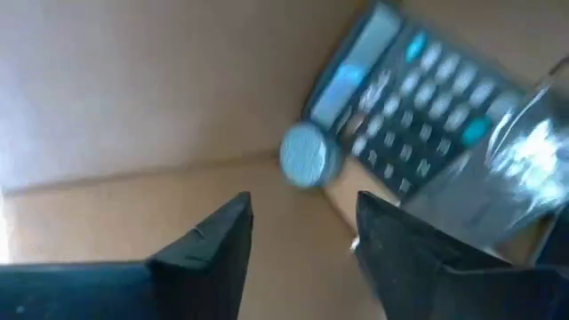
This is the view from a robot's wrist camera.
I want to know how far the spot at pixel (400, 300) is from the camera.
approximately 7.8 cm
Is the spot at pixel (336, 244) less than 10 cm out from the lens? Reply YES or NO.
NO
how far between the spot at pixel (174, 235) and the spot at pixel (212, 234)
approximately 20.7 cm
